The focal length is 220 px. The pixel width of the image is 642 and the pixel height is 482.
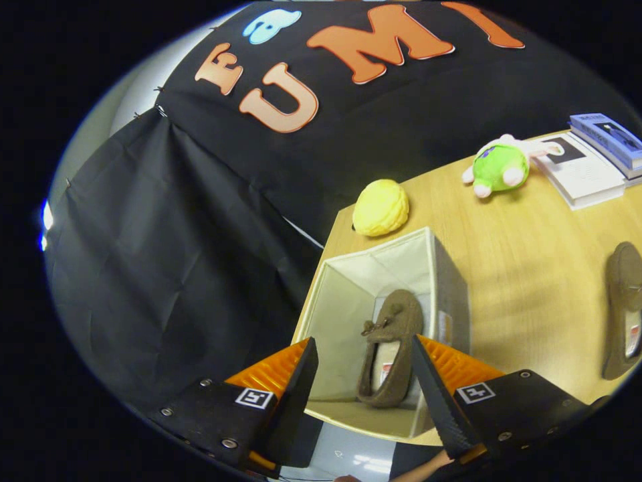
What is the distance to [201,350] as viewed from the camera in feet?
2.424

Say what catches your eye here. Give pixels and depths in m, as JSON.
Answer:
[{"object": "table", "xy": [529, 281], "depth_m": 0.216}, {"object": "green plush toy", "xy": [499, 167], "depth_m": 0.286}, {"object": "pale fabric storage box", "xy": [446, 294], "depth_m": 0.202}]

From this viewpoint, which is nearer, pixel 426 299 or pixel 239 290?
pixel 426 299

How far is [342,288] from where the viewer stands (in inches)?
14.31

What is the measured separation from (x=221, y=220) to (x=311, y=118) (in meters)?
0.636

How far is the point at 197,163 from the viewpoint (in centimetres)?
91.6

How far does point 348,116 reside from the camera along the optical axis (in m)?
0.620

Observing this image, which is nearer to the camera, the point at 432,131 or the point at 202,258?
the point at 432,131

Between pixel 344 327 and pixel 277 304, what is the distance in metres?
0.701

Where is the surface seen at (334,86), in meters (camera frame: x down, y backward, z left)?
(-0.574, -0.539, -0.007)

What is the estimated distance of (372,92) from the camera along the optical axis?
51.7cm

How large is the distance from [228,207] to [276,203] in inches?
10.18

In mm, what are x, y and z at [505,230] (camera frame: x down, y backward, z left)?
(-27, -304, -341)

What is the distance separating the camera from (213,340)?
2.567ft

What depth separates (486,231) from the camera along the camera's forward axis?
0.340m

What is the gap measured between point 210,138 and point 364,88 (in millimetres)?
777

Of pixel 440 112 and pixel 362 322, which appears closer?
pixel 362 322

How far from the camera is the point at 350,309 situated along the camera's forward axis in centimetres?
36.0
